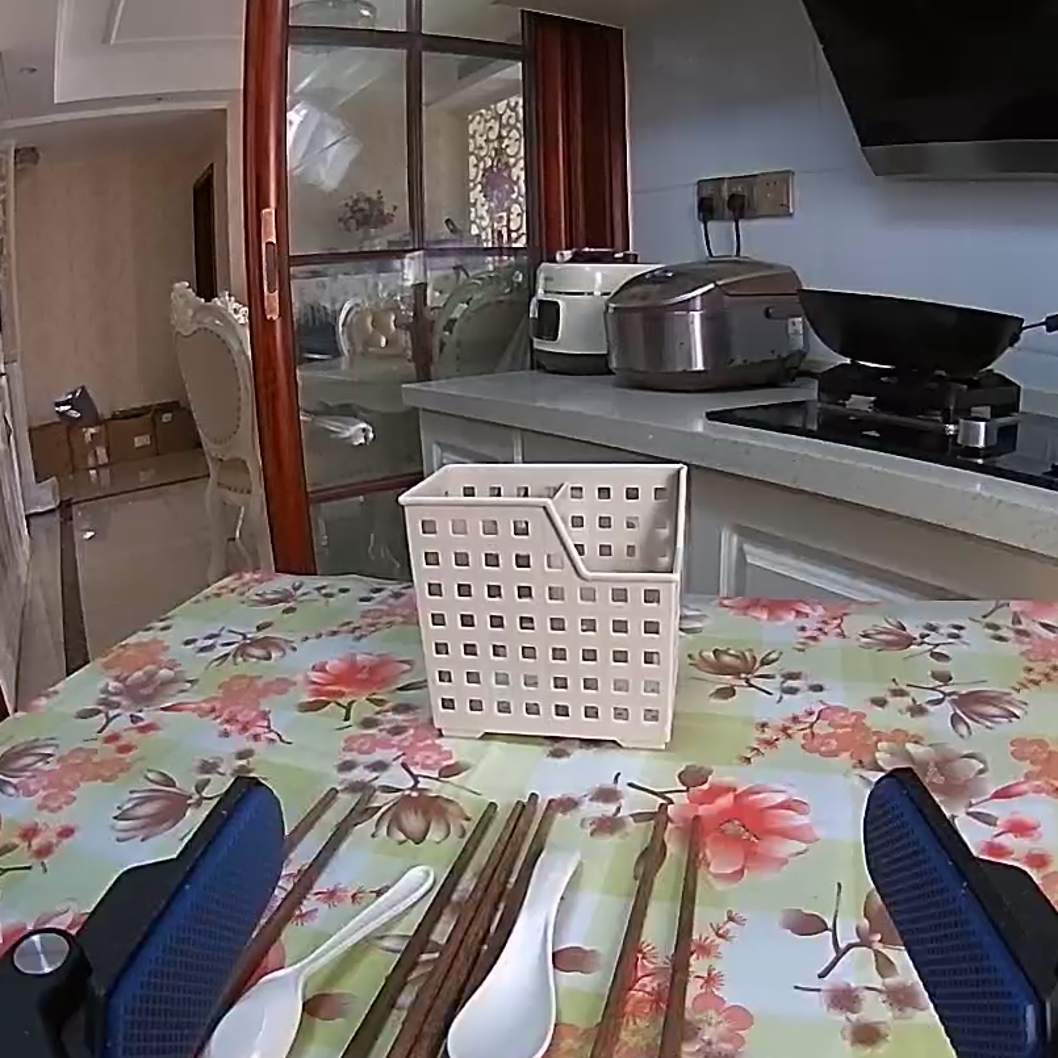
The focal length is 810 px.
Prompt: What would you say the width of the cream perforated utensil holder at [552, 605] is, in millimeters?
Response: approximately 147 millimeters

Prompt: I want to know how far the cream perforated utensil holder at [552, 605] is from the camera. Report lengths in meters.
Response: approximately 0.437 meters

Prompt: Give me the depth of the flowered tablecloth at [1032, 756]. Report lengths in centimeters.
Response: approximately 42.2 centimeters

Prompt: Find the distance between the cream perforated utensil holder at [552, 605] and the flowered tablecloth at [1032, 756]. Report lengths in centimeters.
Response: approximately 30.0 centimeters

